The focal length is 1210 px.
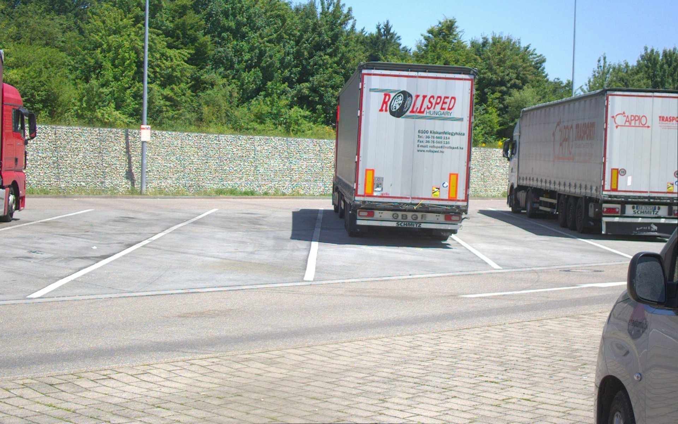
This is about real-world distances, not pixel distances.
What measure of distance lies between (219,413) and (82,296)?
29.6ft

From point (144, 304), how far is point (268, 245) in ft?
35.0

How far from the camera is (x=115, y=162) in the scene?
4760 cm

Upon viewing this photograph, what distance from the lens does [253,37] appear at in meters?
57.7

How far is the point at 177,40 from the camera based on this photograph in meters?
54.9

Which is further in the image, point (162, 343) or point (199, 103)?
point (199, 103)

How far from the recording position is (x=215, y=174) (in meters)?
51.1

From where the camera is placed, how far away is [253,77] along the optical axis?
56.4m

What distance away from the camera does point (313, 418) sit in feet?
23.6

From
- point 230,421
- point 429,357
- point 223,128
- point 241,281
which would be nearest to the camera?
point 230,421

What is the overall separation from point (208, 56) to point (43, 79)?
9687mm

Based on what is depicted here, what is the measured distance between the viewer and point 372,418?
731 cm

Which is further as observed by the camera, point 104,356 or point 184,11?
point 184,11

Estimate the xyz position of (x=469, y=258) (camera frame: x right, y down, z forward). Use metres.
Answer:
(2.66, 1.02, 24.27)

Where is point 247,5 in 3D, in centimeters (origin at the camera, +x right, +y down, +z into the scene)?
(-424, -952, 5741)

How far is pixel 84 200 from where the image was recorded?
41203 mm

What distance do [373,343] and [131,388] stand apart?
9.25 ft

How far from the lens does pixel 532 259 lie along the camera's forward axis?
2487 centimetres

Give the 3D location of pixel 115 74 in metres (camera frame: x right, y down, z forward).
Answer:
(-9.25, -5.56, 50.62)

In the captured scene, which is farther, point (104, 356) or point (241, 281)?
point (241, 281)

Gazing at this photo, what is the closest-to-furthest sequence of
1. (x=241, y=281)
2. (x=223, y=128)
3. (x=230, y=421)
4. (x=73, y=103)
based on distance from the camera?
1. (x=230, y=421)
2. (x=241, y=281)
3. (x=73, y=103)
4. (x=223, y=128)

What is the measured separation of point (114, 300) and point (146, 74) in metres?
37.3

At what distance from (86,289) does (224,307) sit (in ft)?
9.37
